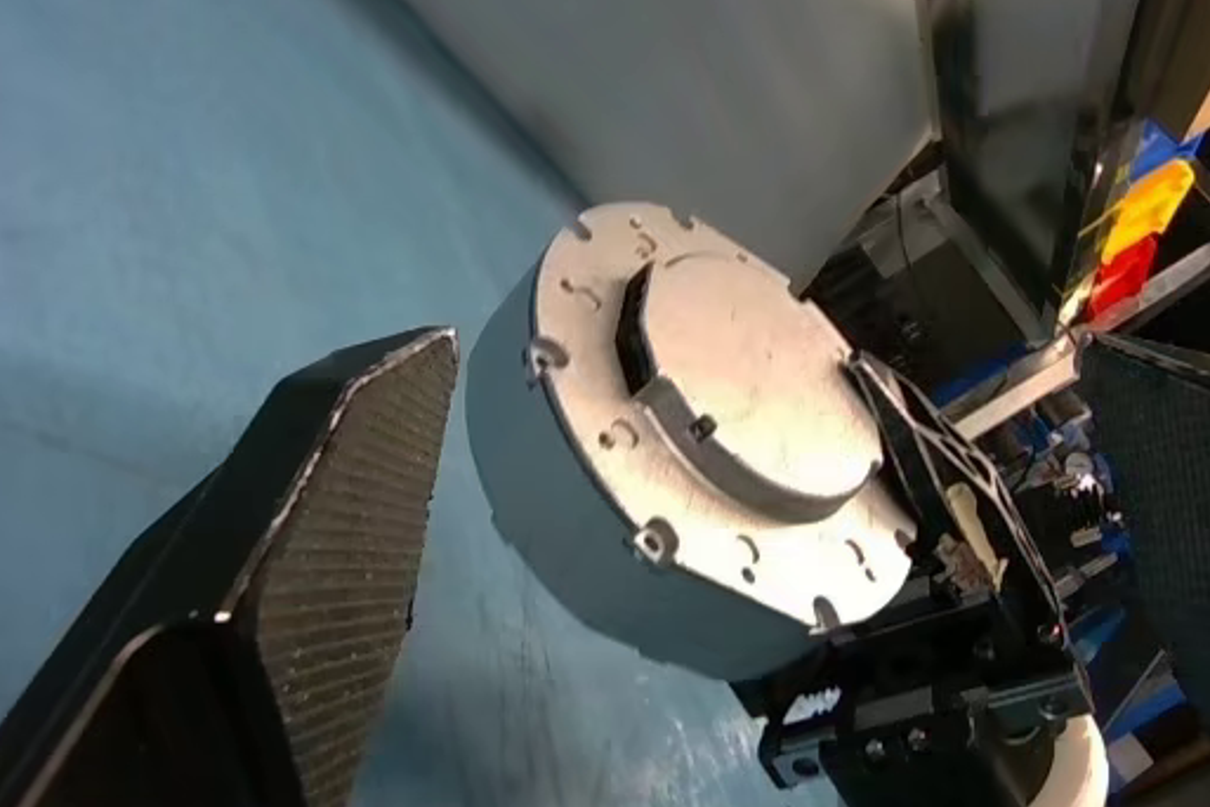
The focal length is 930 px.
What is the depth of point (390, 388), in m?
0.084
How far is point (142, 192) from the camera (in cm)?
25.5
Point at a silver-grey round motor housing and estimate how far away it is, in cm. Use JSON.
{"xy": [673, 430], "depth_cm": 13.7}
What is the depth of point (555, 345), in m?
0.134
